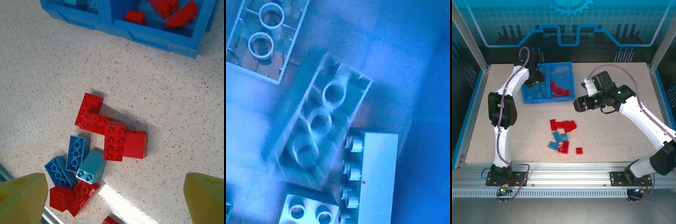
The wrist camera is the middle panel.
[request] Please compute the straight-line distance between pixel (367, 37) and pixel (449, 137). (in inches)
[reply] about 3.1 in
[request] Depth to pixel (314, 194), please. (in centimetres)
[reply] about 17.5 cm
